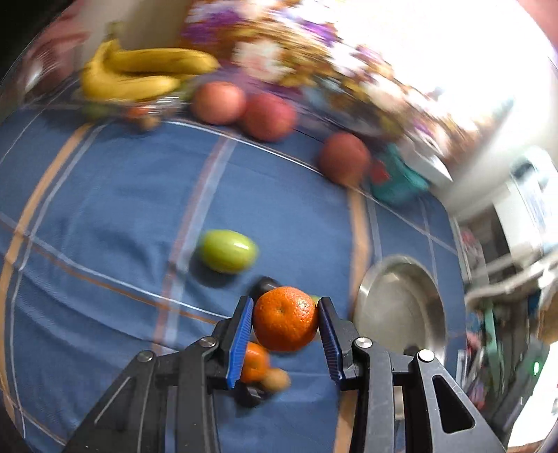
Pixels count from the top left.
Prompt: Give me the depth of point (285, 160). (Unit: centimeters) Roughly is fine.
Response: 28

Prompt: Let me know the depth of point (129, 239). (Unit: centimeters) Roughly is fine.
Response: 17

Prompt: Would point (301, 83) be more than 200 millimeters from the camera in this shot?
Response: yep

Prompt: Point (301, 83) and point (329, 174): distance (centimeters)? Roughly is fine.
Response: 16

